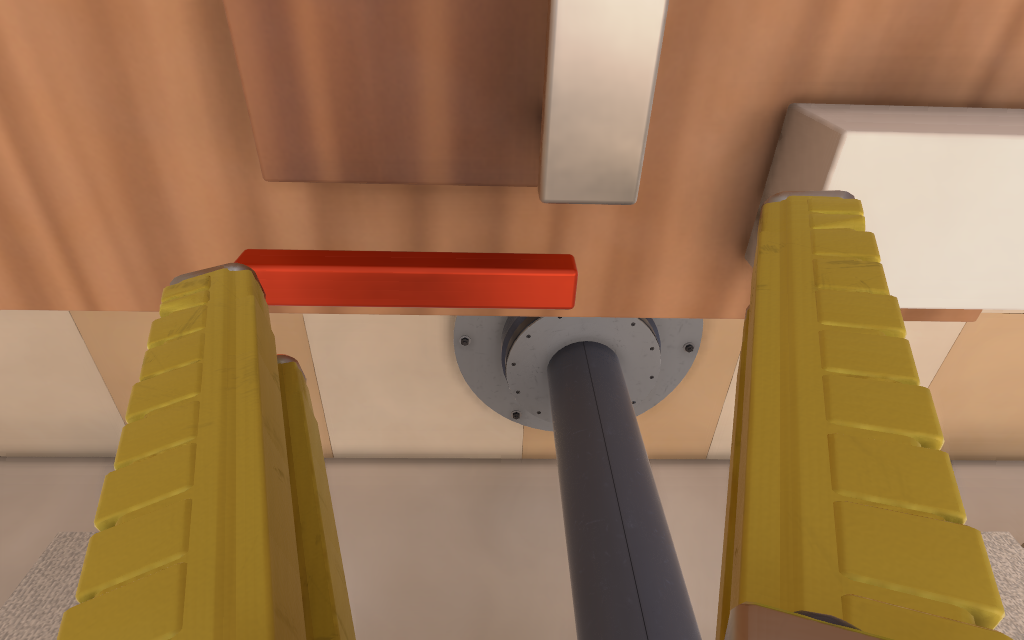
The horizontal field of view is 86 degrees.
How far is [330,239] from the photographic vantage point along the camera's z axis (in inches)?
11.24

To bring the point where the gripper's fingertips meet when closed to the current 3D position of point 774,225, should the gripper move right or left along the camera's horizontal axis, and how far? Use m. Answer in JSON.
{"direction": "right", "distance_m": 0.056}

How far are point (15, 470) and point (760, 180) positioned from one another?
1797 millimetres

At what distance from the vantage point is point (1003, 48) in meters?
0.242

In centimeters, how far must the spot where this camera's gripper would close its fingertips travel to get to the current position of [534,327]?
91.4

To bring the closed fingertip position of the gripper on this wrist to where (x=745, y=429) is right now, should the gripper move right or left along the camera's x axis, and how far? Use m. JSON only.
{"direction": "right", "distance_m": 0.035}

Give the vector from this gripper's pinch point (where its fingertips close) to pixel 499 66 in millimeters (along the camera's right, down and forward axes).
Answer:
(-4, -84, 49)

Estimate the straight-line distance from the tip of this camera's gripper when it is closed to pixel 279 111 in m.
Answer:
0.124

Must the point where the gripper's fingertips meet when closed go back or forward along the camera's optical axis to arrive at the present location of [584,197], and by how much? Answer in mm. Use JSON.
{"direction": "forward", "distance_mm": 19}

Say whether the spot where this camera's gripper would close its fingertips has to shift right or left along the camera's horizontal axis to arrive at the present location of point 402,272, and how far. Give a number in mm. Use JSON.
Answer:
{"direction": "left", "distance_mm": 36}

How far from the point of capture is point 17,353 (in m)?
1.227

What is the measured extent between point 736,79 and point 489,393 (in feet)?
3.526

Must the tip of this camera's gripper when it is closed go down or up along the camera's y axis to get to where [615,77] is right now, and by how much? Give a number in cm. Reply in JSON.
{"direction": "up", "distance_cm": 5.9}

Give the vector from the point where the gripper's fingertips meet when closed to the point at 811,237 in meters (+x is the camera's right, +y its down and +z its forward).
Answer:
(0.060, -0.011, -0.037)

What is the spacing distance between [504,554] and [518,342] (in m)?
0.493

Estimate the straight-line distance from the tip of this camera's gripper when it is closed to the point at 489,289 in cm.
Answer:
4.0

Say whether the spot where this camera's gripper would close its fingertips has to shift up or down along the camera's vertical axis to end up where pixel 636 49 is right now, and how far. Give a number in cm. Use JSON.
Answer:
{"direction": "up", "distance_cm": 6.5}

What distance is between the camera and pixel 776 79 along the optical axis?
247mm

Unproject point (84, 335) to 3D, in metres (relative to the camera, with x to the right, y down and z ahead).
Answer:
(-0.933, 0.034, 1.204)

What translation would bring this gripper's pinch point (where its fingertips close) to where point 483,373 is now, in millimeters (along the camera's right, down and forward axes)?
(-64, 126, 1094)
